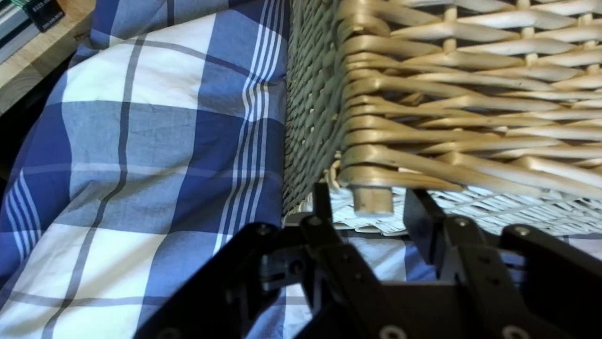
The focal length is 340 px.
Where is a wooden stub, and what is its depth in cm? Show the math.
Position in the image: (372, 200)
Endpoints: (353, 200), (393, 201)
Apparent size = sqrt((393 - 353)^2 + (201 - 200)^2) = 40 px
Physical size: about 1.8 cm
Depth = focal length * physical size / apparent size = 340 * 1.8 / 40 = 15.3 cm
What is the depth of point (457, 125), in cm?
16.5
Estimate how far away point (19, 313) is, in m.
0.345
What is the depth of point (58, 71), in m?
0.451
